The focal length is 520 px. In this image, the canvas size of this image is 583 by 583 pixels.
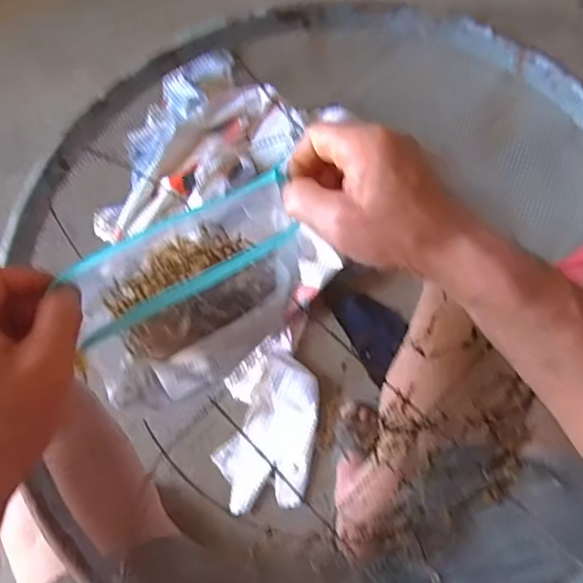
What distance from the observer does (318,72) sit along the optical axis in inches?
51.35

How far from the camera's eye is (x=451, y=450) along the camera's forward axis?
42.8 centimetres

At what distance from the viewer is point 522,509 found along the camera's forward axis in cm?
39.7

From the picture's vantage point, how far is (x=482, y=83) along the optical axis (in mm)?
474

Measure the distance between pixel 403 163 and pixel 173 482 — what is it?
2.339ft

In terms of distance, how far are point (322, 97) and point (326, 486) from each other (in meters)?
0.954

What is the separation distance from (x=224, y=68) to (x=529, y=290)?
4.274 feet

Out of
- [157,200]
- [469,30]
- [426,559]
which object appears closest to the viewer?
[426,559]

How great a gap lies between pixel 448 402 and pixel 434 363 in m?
0.035

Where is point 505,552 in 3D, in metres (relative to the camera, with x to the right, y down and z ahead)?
(0.159, 0.194, 0.386)

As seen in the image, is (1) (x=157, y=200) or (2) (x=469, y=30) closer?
(2) (x=469, y=30)

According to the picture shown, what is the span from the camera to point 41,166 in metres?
0.421

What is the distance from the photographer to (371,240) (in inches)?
11.20

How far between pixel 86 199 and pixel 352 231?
39.76 inches

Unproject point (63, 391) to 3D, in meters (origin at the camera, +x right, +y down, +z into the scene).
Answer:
(-0.125, 0.055, 0.286)

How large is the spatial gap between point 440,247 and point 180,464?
0.688 meters

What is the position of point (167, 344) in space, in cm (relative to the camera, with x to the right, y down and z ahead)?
(-8.5, 3.7, 35.7)

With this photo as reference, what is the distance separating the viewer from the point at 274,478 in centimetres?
82.1

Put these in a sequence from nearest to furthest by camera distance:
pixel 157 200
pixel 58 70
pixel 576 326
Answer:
1. pixel 576 326
2. pixel 157 200
3. pixel 58 70

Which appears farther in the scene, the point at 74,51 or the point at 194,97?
the point at 74,51

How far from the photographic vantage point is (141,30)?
165.3 centimetres

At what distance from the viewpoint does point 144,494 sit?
432mm
